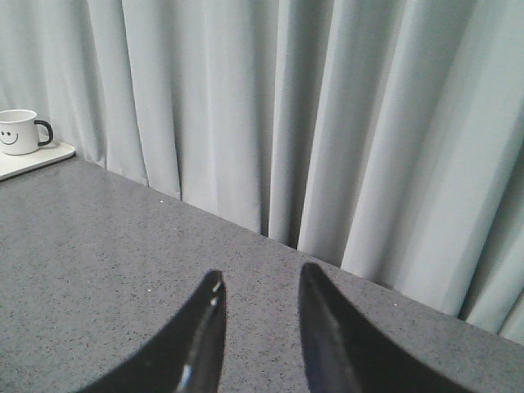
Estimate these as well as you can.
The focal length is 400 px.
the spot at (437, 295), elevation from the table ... 2.2 cm
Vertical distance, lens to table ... 42.8 cm
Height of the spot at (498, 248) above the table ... 11.9 cm
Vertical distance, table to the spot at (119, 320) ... 0.0 cm
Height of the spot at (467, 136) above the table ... 26.2 cm
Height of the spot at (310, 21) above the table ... 37.1 cm
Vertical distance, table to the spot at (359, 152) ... 19.1 cm
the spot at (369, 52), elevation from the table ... 34.0 cm
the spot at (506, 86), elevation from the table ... 33.0 cm
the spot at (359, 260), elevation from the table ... 2.5 cm
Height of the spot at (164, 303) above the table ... 0.0 cm
